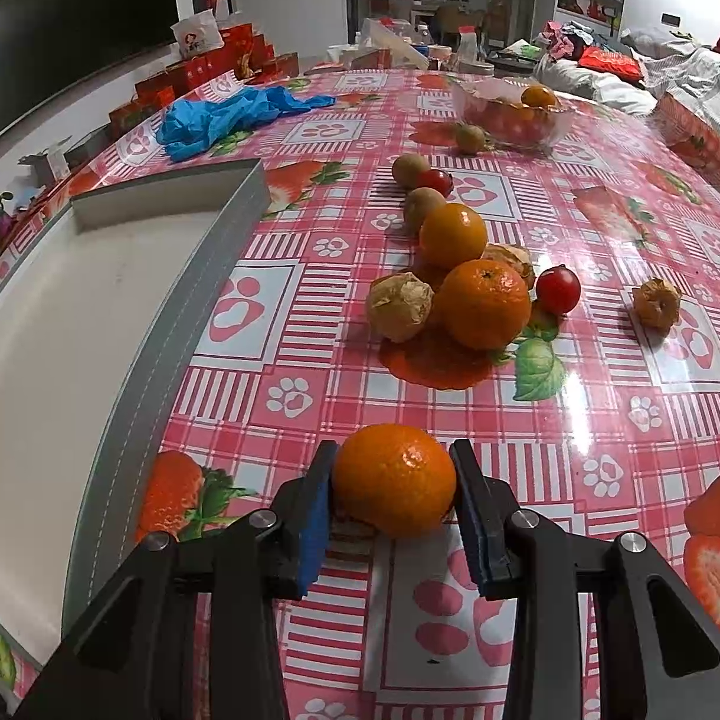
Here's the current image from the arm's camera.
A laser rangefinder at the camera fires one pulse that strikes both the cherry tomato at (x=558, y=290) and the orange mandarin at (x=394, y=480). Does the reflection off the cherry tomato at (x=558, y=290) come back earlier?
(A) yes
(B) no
B
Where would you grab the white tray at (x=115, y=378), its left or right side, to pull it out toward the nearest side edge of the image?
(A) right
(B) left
B
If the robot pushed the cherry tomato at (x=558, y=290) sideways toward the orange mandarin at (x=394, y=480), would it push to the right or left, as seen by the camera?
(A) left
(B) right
A
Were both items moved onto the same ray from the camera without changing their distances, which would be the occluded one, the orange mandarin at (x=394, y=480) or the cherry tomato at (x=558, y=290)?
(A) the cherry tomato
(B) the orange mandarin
A
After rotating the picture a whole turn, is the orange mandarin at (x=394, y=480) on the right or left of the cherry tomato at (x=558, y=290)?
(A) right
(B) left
B
